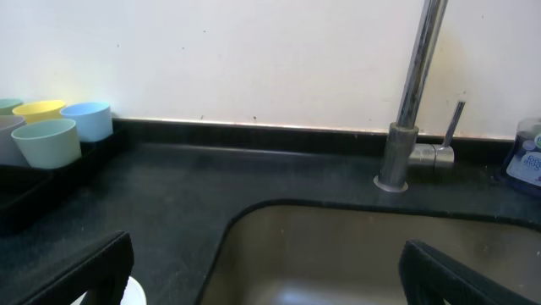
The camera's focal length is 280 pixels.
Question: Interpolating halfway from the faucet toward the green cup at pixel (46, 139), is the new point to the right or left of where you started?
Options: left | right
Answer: left

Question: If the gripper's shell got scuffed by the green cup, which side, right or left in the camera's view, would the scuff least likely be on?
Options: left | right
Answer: right

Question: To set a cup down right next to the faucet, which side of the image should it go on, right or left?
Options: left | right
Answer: right

